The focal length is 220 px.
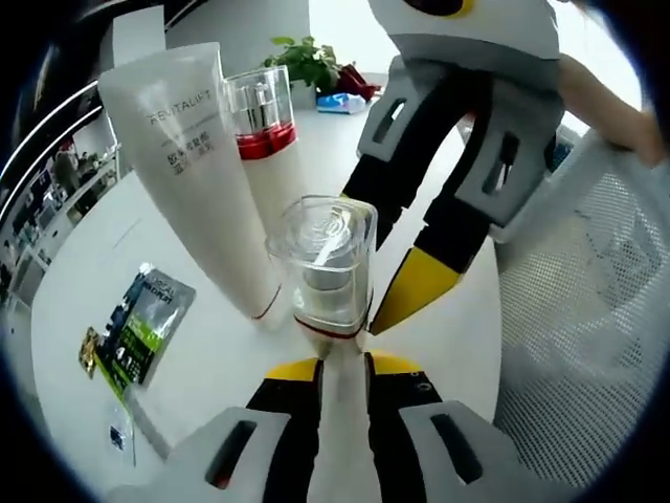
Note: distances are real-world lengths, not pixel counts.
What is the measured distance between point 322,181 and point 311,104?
680 millimetres

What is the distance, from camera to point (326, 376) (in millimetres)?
138

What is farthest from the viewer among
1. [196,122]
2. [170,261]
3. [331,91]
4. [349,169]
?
[331,91]

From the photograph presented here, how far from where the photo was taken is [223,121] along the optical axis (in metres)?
0.077

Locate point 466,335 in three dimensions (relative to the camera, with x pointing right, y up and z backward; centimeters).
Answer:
(10.3, -6.8, -15.0)

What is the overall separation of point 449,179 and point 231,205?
9.2 cm

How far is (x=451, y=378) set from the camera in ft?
0.420

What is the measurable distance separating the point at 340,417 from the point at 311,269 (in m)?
0.121

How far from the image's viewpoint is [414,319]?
0.165m

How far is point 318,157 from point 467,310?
1.104 feet

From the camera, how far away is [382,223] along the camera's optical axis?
10.5 centimetres

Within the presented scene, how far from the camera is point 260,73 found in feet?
0.275

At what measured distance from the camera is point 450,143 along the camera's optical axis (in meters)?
0.435

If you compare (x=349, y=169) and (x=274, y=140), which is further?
(x=349, y=169)

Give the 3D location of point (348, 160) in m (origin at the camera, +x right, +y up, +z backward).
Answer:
(0.014, 0.155, -0.359)

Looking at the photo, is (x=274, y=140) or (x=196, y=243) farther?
(x=274, y=140)

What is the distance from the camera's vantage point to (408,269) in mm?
80

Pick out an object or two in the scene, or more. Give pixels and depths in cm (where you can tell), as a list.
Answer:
- clear cap (264, 131)
- white round table (220, 346): 15.2 cm
